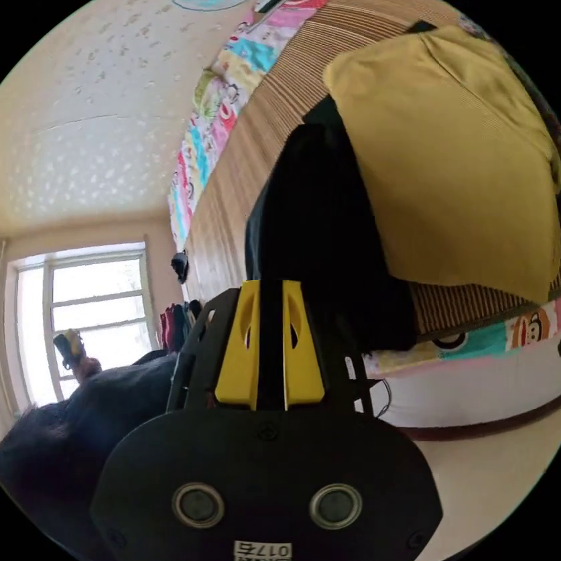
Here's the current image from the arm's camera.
Q1. I want to know how far the point at [210, 348] is from the camera. [cm] Leave out the unit.
A1. 7.2

Q2. I want to know how far the point at [206, 372] is from the camera. [cm] Leave out the unit.
A2. 6.3

Q3. I want to know how far the point at [371, 426] is from the camera. [cm] Leave out the unit.
A3. 4.3

Q4. I want to know how far the point at [306, 382] is from the camera. [cm] Leave out the unit.
A4. 6.3

Q5. I want to know how far the point at [312, 376] is from the camera. [cm] Leave out the unit.
A5. 6.5

Q6. I want to know how far the point at [307, 380] is from the camera. [cm] Leave out the unit.
A6. 6.4

